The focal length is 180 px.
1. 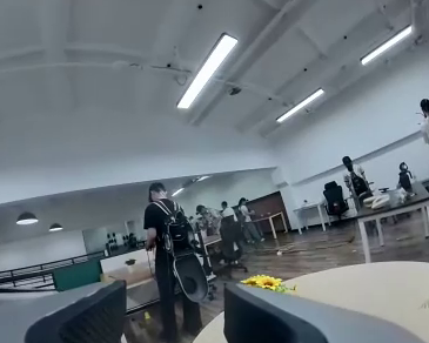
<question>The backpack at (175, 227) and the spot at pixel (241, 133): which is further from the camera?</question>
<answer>spot at pixel (241, 133)</answer>
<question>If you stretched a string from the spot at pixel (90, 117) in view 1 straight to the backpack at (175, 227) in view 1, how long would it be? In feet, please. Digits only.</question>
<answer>8.7</answer>
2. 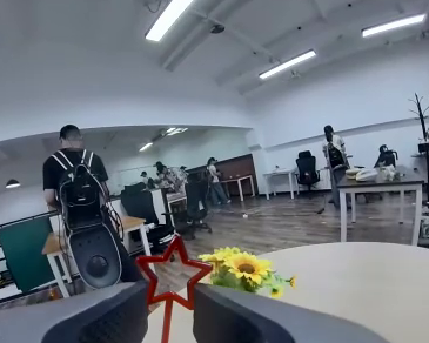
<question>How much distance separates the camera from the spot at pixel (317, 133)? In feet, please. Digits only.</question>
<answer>13.2</answer>
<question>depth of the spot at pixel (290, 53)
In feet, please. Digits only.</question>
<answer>11.0</answer>
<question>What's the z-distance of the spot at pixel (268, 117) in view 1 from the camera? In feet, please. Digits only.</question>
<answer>14.4</answer>
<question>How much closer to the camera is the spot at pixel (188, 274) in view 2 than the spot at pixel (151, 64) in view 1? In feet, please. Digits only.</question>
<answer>2.2</answer>
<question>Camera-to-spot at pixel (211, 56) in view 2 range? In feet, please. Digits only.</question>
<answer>11.0</answer>
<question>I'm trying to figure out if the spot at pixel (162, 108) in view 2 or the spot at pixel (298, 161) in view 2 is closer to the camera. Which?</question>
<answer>spot at pixel (162, 108) in view 2</answer>
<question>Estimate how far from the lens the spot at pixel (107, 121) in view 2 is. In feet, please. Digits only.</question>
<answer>7.5</answer>
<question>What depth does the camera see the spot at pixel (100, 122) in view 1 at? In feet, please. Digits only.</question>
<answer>9.0</answer>
